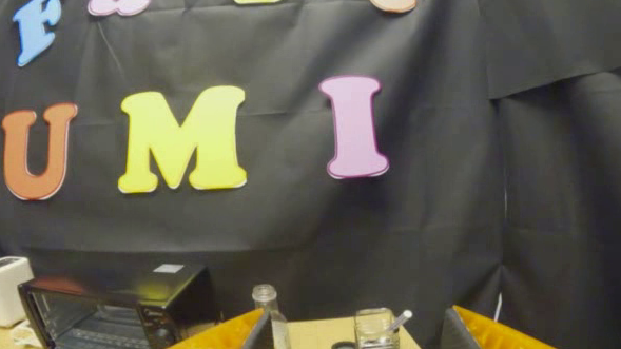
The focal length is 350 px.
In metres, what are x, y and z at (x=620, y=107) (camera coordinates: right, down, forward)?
(0.579, -0.155, 0.430)

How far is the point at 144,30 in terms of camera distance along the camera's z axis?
86.9cm

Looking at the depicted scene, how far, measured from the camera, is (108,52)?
84.9cm

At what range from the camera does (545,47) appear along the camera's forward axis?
2.057ft

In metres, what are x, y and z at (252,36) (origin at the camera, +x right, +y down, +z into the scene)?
(-0.179, -0.456, 0.912)

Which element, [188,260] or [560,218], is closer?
[560,218]

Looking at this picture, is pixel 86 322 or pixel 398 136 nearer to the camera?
pixel 86 322

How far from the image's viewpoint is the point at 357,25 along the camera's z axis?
0.925 meters

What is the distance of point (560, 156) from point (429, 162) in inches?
14.17

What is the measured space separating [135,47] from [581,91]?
1175 millimetres

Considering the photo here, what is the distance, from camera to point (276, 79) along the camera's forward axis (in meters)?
0.905

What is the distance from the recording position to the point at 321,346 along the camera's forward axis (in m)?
0.615

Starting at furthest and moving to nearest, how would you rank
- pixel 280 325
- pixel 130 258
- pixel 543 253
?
pixel 130 258 > pixel 543 253 > pixel 280 325

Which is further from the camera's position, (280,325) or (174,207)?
(174,207)

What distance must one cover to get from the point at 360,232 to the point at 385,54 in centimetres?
57.5

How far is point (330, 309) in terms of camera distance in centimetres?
86.9

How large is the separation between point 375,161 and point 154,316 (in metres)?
0.673

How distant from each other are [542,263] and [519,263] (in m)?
0.091

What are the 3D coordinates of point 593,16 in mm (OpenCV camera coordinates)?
(589, -402, 459)

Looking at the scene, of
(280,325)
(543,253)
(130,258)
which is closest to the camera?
(280,325)

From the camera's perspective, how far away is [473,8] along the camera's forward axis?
2.994 feet

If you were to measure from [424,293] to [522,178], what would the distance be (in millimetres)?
446

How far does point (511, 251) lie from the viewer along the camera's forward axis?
78.4cm
